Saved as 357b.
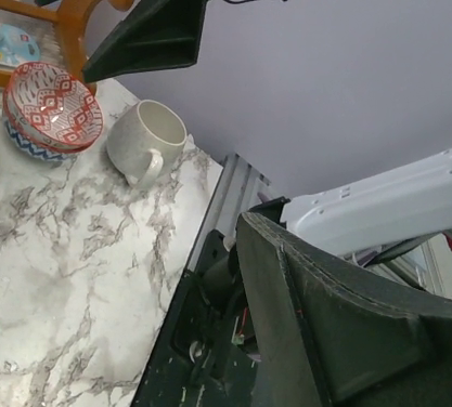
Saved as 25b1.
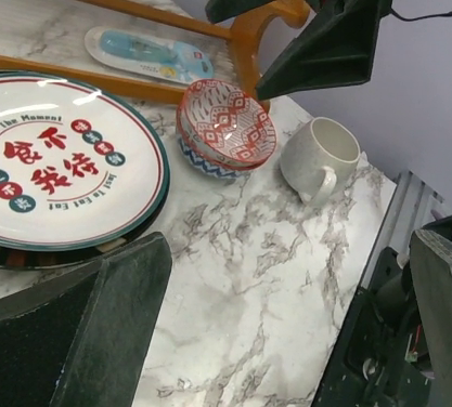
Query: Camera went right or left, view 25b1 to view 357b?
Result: right
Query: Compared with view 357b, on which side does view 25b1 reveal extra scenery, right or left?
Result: left
